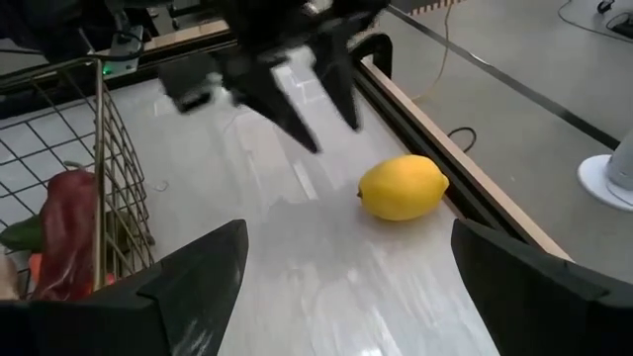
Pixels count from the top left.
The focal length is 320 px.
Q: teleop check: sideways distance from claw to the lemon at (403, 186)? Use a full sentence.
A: The left-right offset of the lemon at (403, 186) with respect to the end effector is 52mm to the right.
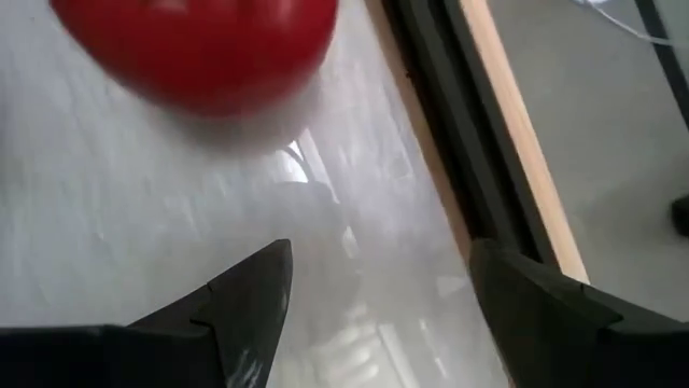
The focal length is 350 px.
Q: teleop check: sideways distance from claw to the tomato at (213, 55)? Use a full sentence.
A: The left-right offset of the tomato at (213, 55) with respect to the end effector is 40mm to the left.
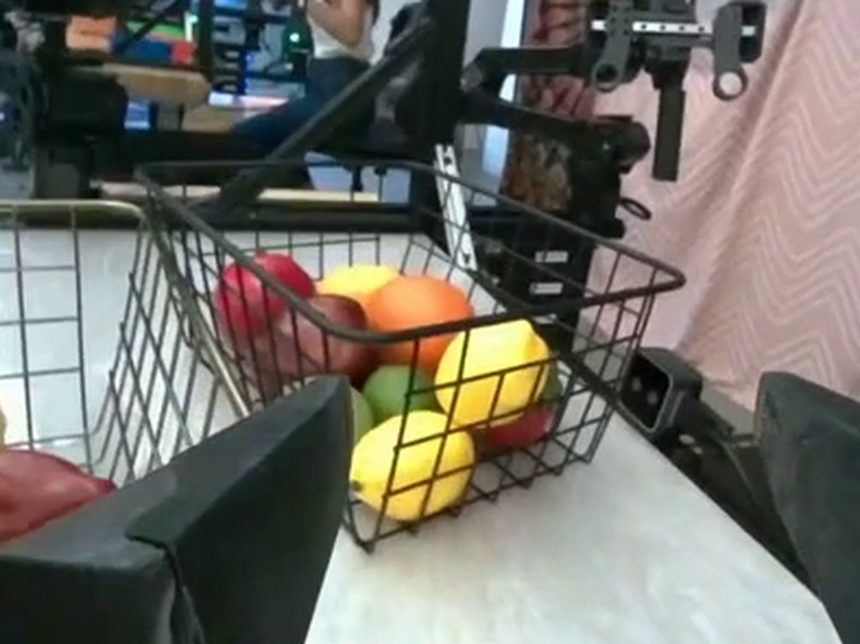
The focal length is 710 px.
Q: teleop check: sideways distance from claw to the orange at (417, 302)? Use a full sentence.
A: The left-right offset of the orange at (417, 302) with respect to the end effector is 57mm to the left.
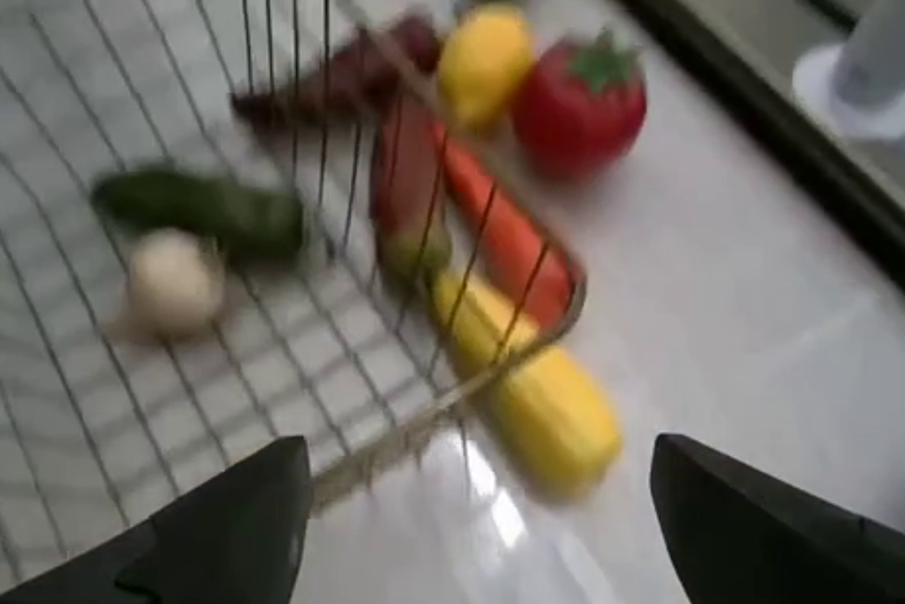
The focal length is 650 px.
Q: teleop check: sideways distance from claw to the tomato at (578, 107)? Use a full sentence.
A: The left-right offset of the tomato at (578, 107) with respect to the end effector is 65mm to the right.
